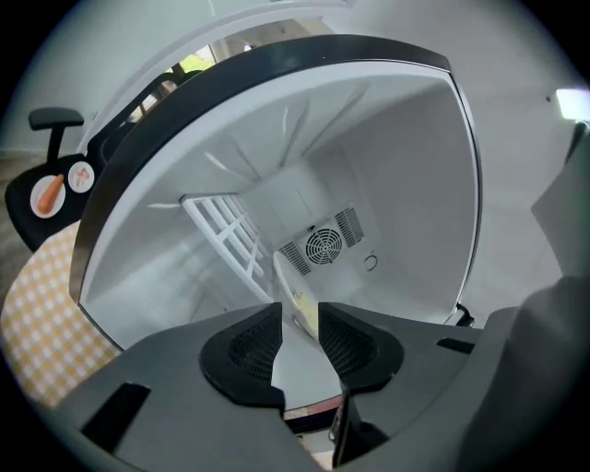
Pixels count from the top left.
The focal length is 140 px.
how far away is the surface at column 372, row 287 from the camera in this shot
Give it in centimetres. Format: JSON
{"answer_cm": 33.1}

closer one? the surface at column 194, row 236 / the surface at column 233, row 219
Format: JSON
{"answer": "surface at column 233, row 219"}

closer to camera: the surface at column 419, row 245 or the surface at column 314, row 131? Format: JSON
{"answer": "surface at column 314, row 131"}

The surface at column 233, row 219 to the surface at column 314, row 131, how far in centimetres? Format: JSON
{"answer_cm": 11.5}

